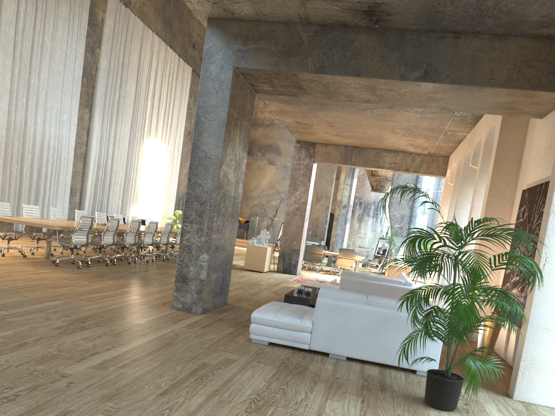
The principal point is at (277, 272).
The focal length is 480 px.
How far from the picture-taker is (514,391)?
4576 millimetres

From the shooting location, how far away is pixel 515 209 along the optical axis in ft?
22.9

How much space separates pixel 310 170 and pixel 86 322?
381 inches

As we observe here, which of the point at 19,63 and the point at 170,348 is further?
the point at 19,63

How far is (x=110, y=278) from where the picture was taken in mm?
8369

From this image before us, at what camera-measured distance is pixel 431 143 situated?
11530 mm

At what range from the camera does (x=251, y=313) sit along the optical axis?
275 inches

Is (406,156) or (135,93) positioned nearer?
(406,156)

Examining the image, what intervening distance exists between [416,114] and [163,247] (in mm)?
10845

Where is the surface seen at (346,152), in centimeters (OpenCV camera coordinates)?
(195, -338, 1343)

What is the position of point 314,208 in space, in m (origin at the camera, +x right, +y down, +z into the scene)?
(1.61, -2.76, 20.66)

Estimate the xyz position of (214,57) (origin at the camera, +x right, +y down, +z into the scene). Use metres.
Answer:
(-0.81, -2.78, 6.17)

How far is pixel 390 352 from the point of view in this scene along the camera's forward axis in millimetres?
5003

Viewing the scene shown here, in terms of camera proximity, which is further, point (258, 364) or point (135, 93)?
point (135, 93)

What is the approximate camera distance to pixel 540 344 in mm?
4501

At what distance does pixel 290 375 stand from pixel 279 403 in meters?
0.73

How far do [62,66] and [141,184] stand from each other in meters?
6.61

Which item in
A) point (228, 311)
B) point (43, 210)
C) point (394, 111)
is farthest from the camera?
point (43, 210)

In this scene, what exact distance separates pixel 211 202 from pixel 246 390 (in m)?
3.22

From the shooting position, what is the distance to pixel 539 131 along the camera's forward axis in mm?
6471

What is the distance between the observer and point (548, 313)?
447 cm

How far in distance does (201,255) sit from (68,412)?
143 inches

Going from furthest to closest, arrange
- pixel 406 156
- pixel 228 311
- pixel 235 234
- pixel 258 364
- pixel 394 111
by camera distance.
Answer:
pixel 406 156 → pixel 394 111 → pixel 235 234 → pixel 228 311 → pixel 258 364
